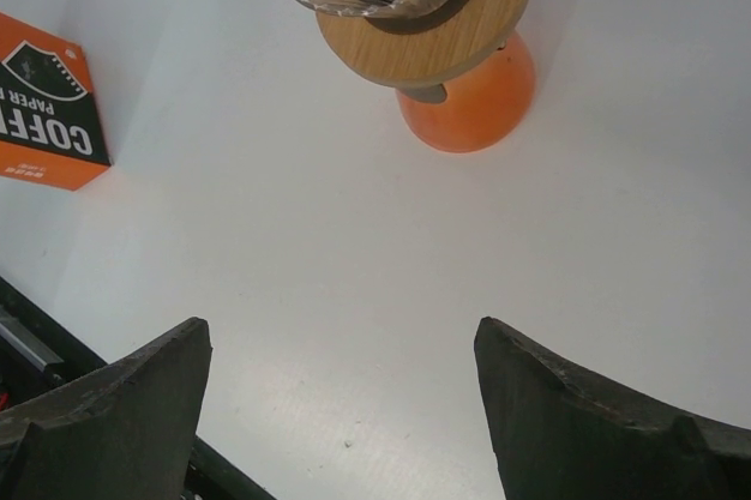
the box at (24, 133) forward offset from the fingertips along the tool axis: 0.255 m.
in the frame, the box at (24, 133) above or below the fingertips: Above.
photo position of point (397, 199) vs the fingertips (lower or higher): Higher.
